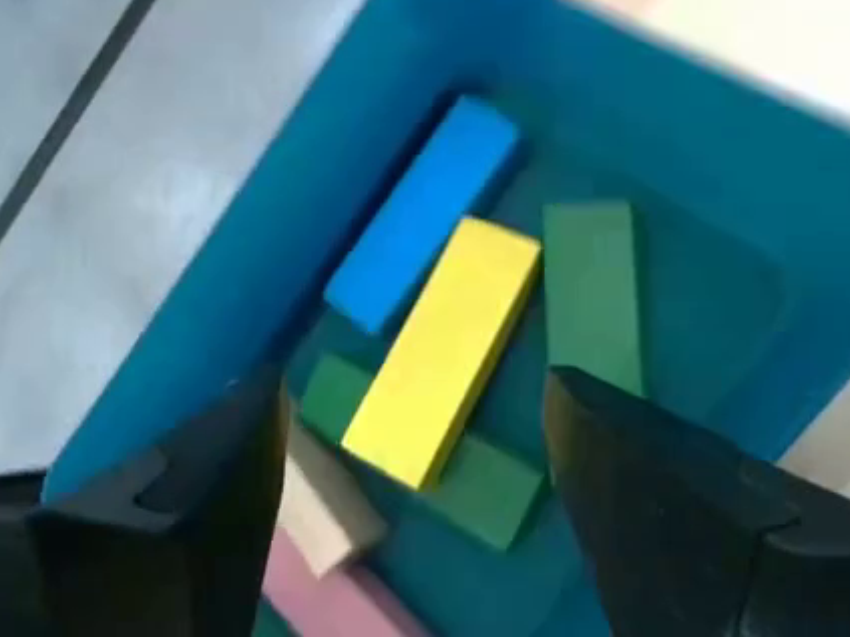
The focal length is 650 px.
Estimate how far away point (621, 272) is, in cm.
17.1
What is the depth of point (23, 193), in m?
1.574
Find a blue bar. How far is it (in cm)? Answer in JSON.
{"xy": [420, 211], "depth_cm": 19.8}
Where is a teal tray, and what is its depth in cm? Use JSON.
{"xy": [818, 216], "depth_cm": 14.1}
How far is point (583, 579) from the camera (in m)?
0.173
